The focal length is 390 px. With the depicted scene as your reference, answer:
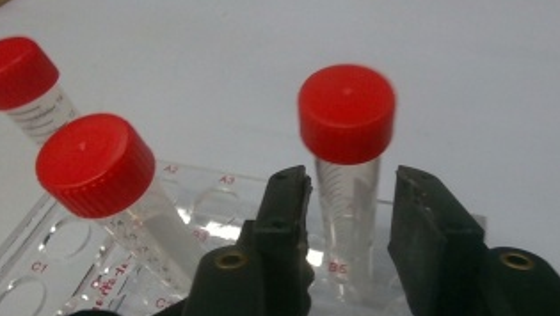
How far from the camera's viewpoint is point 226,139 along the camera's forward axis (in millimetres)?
259

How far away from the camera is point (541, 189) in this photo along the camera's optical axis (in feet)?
0.649

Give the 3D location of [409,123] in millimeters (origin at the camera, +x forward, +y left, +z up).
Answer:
(243, -83, 22)

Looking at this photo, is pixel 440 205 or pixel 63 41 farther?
pixel 63 41

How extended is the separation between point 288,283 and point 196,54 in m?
0.282

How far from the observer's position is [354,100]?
79mm

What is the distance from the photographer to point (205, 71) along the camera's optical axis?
1.016 ft

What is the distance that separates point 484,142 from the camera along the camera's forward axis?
0.223 meters

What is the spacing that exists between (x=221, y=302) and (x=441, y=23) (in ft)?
1.015

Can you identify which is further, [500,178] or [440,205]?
[500,178]

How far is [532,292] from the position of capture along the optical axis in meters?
0.058

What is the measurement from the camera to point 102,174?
7.7 cm

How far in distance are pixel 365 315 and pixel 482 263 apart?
0.110 m

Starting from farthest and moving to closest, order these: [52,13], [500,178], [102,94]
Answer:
[52,13], [102,94], [500,178]

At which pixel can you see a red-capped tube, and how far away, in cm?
(345, 165), 8.4 cm

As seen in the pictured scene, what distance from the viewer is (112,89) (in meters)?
0.312

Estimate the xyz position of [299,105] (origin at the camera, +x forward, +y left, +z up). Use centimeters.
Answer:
(8.2, -0.4, 1.1)

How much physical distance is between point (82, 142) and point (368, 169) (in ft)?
0.193

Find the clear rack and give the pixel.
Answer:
(15,274)
